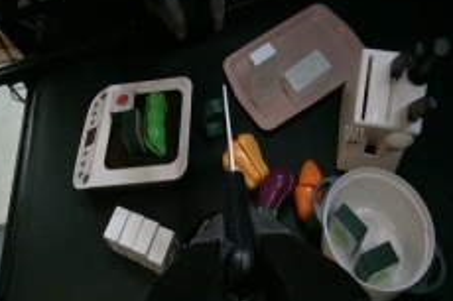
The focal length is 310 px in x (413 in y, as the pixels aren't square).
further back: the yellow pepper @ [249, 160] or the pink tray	pink tray
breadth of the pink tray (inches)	5.8
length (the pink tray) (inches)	8.8
